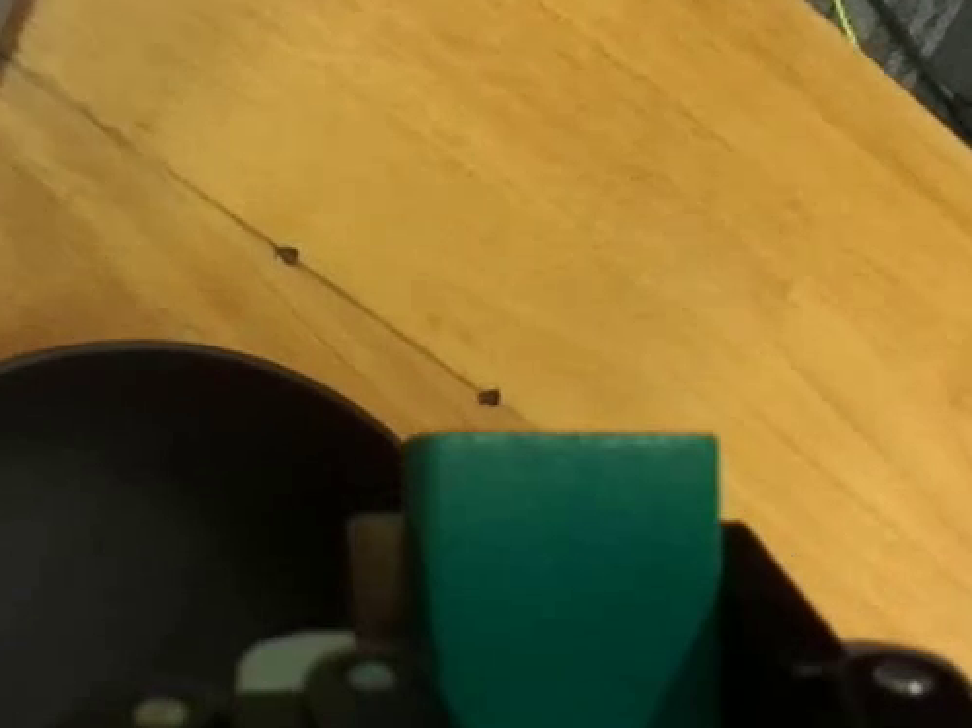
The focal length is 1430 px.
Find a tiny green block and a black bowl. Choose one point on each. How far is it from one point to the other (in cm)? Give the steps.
Tiny green block: pixel (556, 520), depth: about 15.0 cm
Black bowl: pixel (63, 536), depth: about 34.4 cm
Difference across the image: about 8.5 cm
Depth difference = 34.4 - 15.0 = 19.4 cm
Straight-line distance = sqrt(difference across the image^2 + depth difference^2) = sqrt(8.5^2 + 19.4^2) = 21.2 cm
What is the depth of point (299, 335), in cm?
36.6
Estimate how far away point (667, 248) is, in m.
0.396
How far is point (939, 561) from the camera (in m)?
0.437
